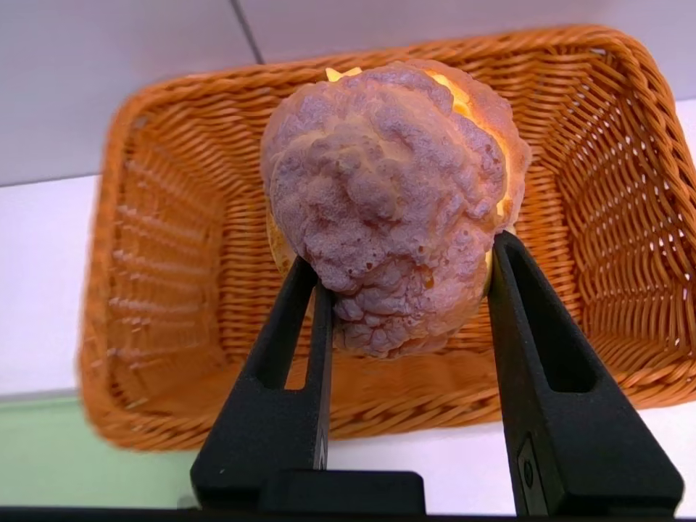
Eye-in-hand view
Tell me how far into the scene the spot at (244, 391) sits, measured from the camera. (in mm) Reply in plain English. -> 77 mm or so.
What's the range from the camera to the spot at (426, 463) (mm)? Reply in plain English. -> That's 269 mm.
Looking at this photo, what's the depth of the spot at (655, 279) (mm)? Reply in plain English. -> Depth: 217 mm.
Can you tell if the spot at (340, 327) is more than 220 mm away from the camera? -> no
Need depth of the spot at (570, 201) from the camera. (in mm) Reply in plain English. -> 286 mm.
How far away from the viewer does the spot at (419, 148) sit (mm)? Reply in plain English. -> I'd estimate 93 mm.
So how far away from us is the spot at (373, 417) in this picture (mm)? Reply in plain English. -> The spot at (373, 417) sits about 197 mm away.
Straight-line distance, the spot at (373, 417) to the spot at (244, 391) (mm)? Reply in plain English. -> Close to 131 mm.
